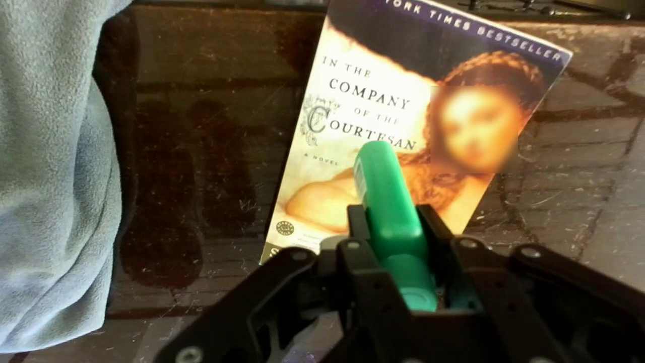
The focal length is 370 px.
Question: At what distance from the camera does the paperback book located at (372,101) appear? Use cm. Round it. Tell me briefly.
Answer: 21 cm.

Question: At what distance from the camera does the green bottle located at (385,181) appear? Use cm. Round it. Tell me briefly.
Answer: 16 cm.

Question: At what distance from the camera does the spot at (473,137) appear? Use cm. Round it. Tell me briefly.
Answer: 22 cm.

